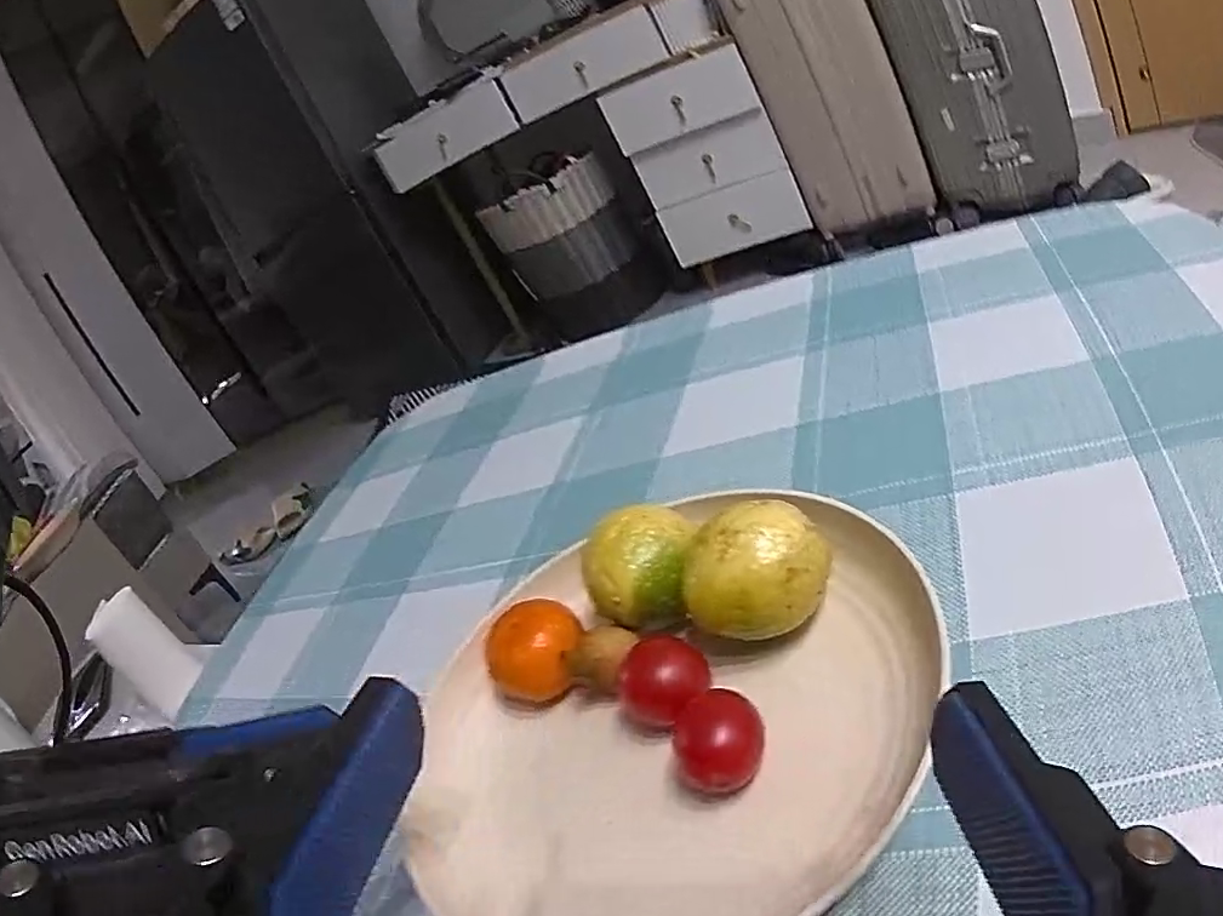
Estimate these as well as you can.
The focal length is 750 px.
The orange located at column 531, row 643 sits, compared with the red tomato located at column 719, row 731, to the left in the photo.
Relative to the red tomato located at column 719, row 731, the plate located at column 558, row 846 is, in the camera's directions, 52 millimetres to the left, 49 millimetres down and 21 millimetres forward.
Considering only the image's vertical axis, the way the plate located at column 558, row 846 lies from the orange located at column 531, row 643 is down.
